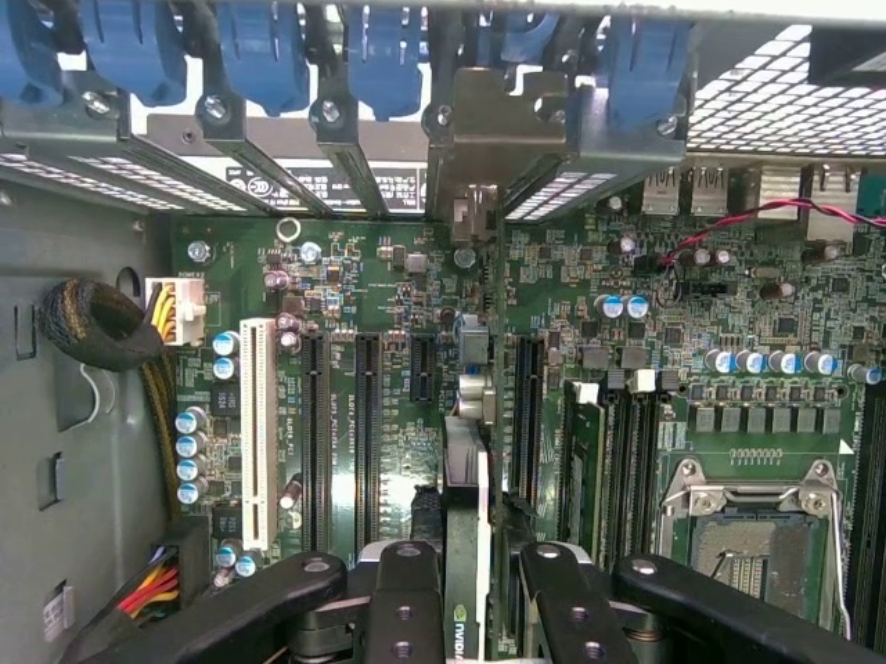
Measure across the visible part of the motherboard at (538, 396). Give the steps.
Physical size ≈ 27.5 cm
Edge pixels: (177, 362), (862, 428)
Apparent size = √((862 − 177)² + (428 − 362)²) = 688 px
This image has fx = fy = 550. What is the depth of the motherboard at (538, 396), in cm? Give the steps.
Depth = focal length × physical size / apparent size = 550 × 27.5 / 688 = 22.0 cm
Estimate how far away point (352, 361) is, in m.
0.210
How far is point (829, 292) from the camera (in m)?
0.215
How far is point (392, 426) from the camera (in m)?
0.213
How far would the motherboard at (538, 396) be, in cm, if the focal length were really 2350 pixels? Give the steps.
Depth = focal length × physical size / apparent size = 2350 × 27.5 / 688 = 93.9 cm
